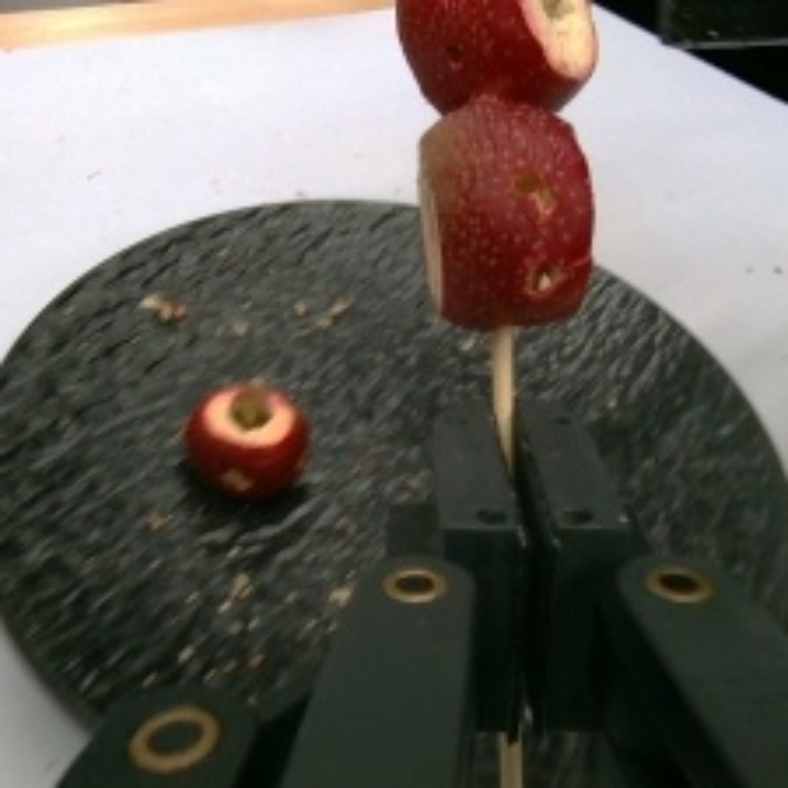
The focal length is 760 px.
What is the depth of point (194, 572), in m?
0.169
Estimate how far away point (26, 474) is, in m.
0.171
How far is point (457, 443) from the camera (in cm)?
9.5
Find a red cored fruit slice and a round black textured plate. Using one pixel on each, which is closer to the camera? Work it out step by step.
Red cored fruit slice: pixel (502, 166), depth ≈ 8.2 cm
Round black textured plate: pixel (169, 586), depth ≈ 16.4 cm
Comparison: 8.2 < 16.4
Closer to the camera: red cored fruit slice
